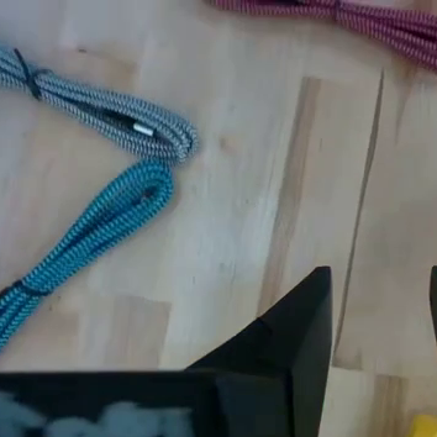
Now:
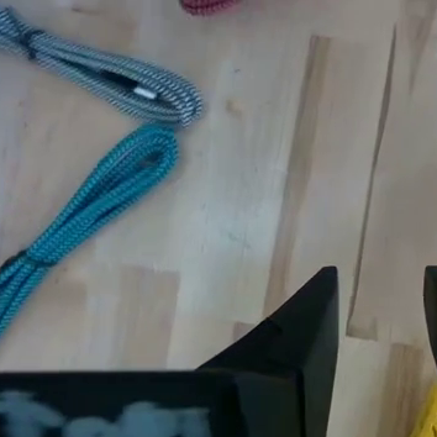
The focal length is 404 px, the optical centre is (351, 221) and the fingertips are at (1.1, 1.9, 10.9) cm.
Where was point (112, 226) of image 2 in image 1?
[107, 257]
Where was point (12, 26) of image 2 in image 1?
[20, 65]
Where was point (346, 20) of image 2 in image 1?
[336, 63]
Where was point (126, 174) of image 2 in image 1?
[124, 207]
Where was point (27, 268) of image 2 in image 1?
[23, 297]
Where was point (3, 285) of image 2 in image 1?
out of view
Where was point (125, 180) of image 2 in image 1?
[122, 213]
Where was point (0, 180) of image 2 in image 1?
[0, 213]
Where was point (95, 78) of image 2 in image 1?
[96, 115]
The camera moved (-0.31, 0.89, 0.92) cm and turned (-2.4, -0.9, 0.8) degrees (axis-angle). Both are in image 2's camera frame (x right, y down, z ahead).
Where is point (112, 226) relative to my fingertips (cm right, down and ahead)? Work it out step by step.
In image 1: (107, 257)
Lens distortion: small
With the camera's turn undone = (107, 257) rotated by (2.4, 0.9, -0.8) degrees = (117, 243)
Shift in y = 243 - 226 = 17 px
Pixels from centre = 243 - 221 = 22 px
Depth = (focal length × move down - pixels from centre × move ahead) / shift = (404 × 0.89 - 22 × 0.92) / 17 = (359.56 - 20.24) / 17 = 339.32 / 17 = 20.0 cm
Right of the camera ≈ -12.0 cm
Down from the camera ≈ 0.3 cm
Offset = (right, down, depth) - fingertips = (-12.0, 0.3, 20.0) - (1.1, 1.9, 10.9) = (-13.1, -1.6, 9.1) cm
Between the fingers? no
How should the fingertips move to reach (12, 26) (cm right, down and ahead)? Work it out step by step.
In image 1: (20, 65)
Lens distortion: small
With the camera's turn undone = (20, 65) rotated by (2.4, 0.9, -0.8) degrees = (23, 52)
Shift in y = 52 - 26 = 26 px
Pixels from centre = 52 - 221 = -169 px
Depth = (focal length × move down - pixels from centre × move ahead) / shift = (404 × 0.89 - (-169) × 0.92) / 26 = (359.56 - (-155.48)) / 26 = 515.04 / 26 = 19.8 cm
Right of the camera ≈ -16.8 cm
Down from the camera ≈ -9.7 cm
Offset = (right, down, depth) - fingertips = (-16.8, -9.7, 19.8) - (1.1, 1.9, 10.9) = (-17.9, -11.6, 8.9) cm
Between the fingers? no
